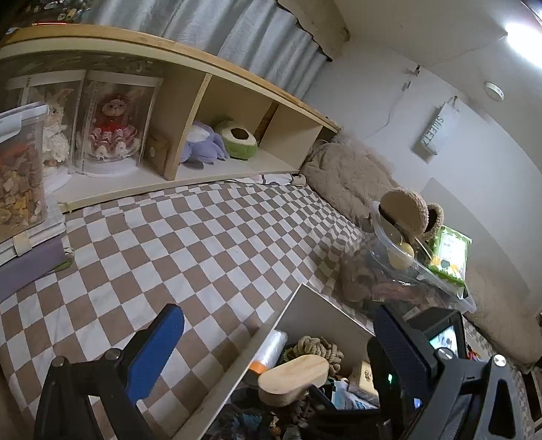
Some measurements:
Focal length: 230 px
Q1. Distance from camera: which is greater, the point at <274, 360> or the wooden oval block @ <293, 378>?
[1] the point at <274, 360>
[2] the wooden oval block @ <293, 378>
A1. 1

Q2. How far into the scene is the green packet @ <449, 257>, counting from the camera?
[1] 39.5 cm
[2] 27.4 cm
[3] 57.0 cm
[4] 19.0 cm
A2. 1

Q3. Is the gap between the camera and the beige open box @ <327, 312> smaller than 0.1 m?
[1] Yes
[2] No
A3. 2

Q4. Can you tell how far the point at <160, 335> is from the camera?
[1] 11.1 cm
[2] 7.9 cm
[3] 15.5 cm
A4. 2

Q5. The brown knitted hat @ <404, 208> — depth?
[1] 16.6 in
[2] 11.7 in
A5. 1

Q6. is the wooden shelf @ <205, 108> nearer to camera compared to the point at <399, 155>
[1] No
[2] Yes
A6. 2

